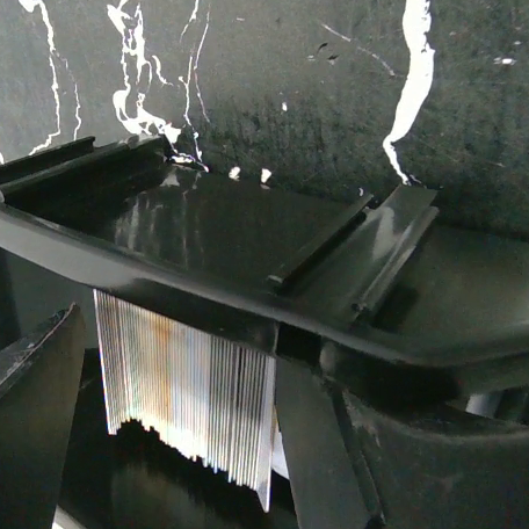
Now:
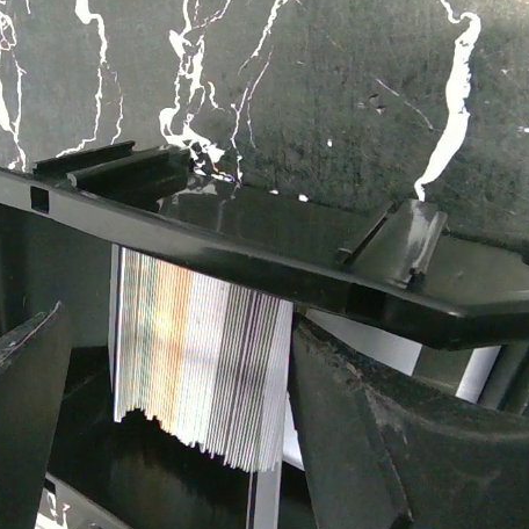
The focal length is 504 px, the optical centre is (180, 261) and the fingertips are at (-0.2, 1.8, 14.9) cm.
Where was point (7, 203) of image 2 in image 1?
out of view
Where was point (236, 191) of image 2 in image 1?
[197, 180]
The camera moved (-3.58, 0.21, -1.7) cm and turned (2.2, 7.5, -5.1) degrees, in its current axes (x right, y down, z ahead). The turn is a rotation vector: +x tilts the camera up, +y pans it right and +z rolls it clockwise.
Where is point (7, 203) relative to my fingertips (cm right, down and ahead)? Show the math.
Same point in image 1: out of view, so can't triangulate
Estimated depth ≈ 14.9 cm
Right of the camera = (x - centre x) × depth / focal length = (7 - 180) × 14.9 / 504 = -5.1 cm
Down from the camera = (y - centre y) × depth / focal length = (203 - 261) × 14.9 / 504 = -1.7 cm
Offset = (right, down, depth) - fingertips = (-5.1, -1.7, 14.9) - (-0.2, 1.8, 14.9) = (-4.9, -3.5, 0.0) cm
Would the fingertips close on that exact spot? no
